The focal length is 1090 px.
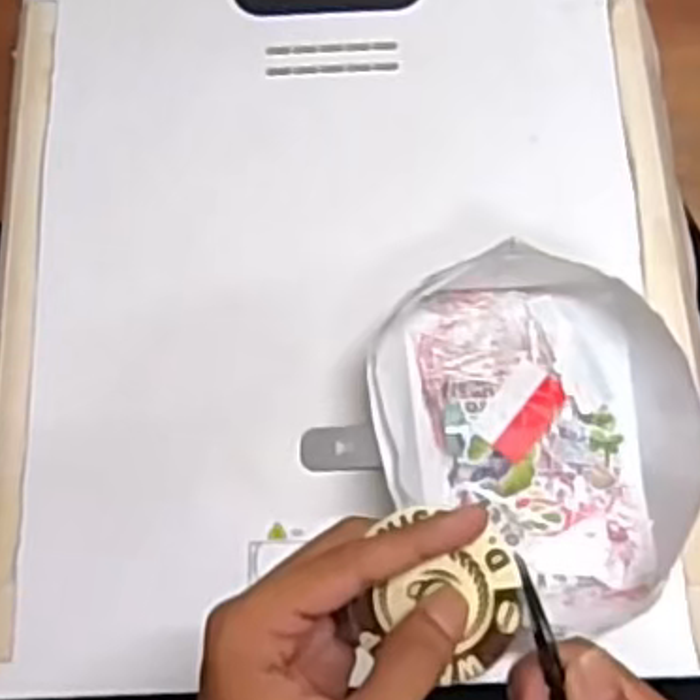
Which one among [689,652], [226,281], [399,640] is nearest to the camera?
[399,640]

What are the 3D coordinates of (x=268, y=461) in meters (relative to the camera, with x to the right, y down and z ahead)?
(-0.045, 0.060, 0.599)

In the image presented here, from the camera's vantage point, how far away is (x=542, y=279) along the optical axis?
23.22 inches

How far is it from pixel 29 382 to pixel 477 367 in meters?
0.25

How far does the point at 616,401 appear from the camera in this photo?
597 mm

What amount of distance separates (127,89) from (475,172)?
0.22 m

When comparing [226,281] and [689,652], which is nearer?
[689,652]

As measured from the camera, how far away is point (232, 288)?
63.0cm

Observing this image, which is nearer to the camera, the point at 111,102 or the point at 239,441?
the point at 239,441

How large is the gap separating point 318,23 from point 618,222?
0.745 ft

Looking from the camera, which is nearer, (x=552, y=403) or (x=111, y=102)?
(x=552, y=403)

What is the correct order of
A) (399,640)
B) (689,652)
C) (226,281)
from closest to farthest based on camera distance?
(399,640)
(689,652)
(226,281)

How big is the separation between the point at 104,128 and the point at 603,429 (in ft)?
1.13

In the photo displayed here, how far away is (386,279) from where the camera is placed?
0.63 m

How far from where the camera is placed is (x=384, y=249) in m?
0.64

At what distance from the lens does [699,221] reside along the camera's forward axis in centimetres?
81.7

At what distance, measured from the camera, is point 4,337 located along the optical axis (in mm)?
628

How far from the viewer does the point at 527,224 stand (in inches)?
25.32

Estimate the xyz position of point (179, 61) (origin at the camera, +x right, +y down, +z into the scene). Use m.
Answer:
(-0.108, -0.183, 0.680)

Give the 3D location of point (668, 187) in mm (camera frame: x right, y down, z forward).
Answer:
(190, -98, 652)

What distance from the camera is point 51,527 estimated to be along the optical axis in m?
0.59

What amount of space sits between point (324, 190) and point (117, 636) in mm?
274
